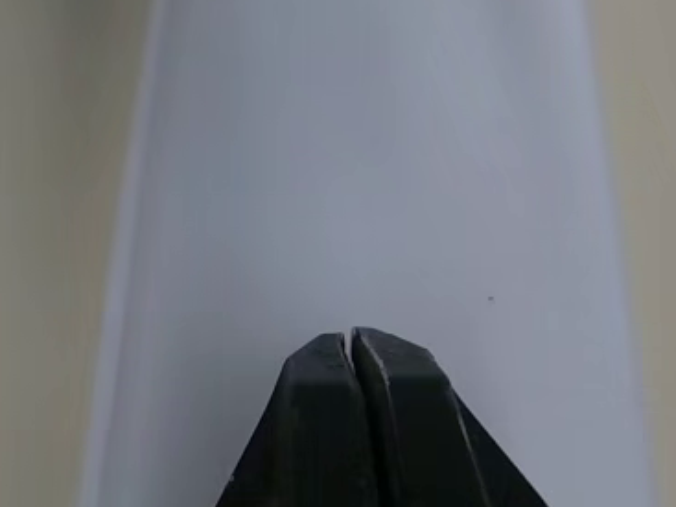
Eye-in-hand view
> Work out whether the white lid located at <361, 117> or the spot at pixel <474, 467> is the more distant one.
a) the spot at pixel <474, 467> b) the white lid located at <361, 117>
b
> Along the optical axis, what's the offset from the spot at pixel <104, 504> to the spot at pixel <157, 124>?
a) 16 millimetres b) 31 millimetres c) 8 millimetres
b
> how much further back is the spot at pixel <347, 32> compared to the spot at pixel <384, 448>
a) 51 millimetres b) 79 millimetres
b
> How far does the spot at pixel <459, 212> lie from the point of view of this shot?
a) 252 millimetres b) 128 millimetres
b
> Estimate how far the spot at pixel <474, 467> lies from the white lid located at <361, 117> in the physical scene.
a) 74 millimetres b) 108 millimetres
a
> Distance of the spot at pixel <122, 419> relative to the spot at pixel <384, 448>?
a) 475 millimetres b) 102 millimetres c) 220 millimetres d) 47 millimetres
d
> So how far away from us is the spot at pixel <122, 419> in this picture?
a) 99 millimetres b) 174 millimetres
a
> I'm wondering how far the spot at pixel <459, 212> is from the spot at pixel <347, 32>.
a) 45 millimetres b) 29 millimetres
a
